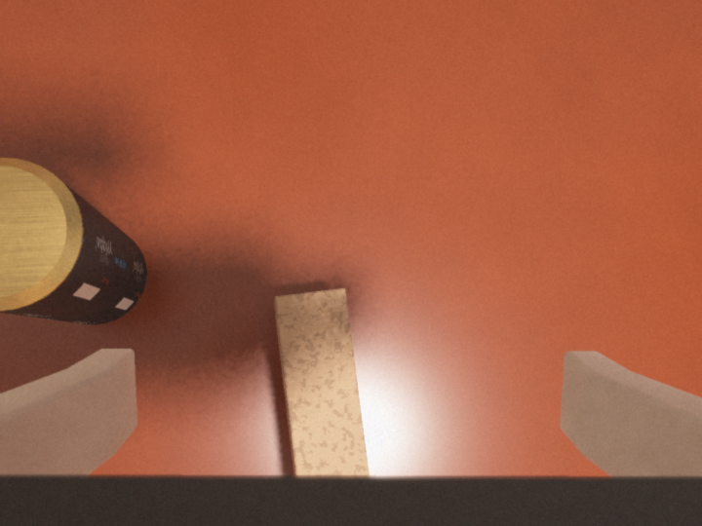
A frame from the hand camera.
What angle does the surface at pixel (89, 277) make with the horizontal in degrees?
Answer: 90
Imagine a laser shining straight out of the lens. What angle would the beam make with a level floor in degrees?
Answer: 79
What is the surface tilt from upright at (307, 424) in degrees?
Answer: 90
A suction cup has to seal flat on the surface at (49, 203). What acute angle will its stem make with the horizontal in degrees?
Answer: 90
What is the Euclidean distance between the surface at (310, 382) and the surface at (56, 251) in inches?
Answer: 5.4
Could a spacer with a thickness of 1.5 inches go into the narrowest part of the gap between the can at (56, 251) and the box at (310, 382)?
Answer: yes
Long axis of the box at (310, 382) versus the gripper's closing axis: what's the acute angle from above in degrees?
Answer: 82
